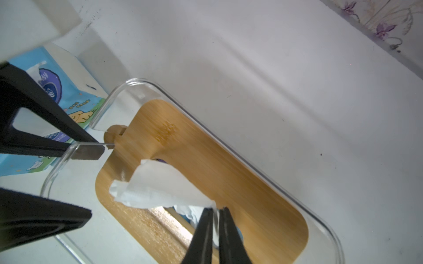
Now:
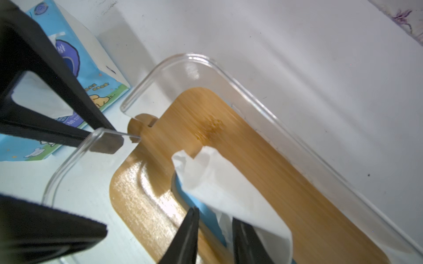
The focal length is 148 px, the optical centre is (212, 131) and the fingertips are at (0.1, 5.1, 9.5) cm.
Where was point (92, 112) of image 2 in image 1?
[74, 129]
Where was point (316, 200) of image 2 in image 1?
[251, 179]
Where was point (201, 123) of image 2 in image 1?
[159, 128]
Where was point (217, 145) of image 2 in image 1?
[172, 144]
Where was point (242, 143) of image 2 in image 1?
[191, 141]
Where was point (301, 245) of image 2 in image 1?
[238, 211]
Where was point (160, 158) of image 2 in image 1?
[131, 159]
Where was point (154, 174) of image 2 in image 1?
[127, 172]
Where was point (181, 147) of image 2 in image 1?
[145, 149]
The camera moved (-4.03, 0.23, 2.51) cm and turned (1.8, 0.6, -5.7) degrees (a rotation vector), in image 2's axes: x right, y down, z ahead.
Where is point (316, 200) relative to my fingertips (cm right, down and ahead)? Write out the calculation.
Same point in image 1: (251, 179)
Lens distortion: small
Corrected for the turn = (251, 179) rotated by (-1.8, -0.6, 5.7) degrees = (245, 188)
Parallax in x = 245 - 316 = -71 px
Pixels from centre = 245 - 212 = 33 px
Depth = (focal length × move right - pixels from centre × move ahead) / parallax = (148 × (-4.03) - 33 × 2.51) / (-71) = (-596.44 - 82.83) / (-71) = -679.27 / (-71) = 9.6 cm
Right of the camera ≈ 6.7 cm
Down from the camera ≈ 4.2 cm
Offset = (right, down, depth) - fingertips = (6.7, 4.2, 9.6) - (0.1, 5.1, 9.5) = (6.6, -0.9, 0.1) cm
Between the fingers? no
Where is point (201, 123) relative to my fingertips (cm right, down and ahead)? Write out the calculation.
Same point in image 1: (159, 128)
Lens distortion: small
Corrected for the turn = (159, 128) rotated by (-1.8, -0.6, 5.7) degrees = (158, 127)
Parallax in x = 158 - 201 = -43 px
Pixels from centre = 158 - 212 = -54 px
Depth = (focal length × move right - pixels from centre × move ahead) / parallax = (148 × (-4.03) - (-54) × 2.51) / (-43) = (-596.44 - (-135.54)) / (-43) = -460.9 / (-43) = 10.7 cm
Right of the camera = (x - centre x) × depth / focal length = (201 - 212) × 10.7 / 148 = -0.8 cm
Down from the camera = (y - centre y) × depth / focal length = (123 - 131) × 10.7 / 148 = -0.6 cm
Offset = (right, down, depth) - fingertips = (-0.8, -0.6, 10.7) - (0.1, 5.1, 9.5) = (-0.9, -5.7, 1.2) cm
Between the fingers? no
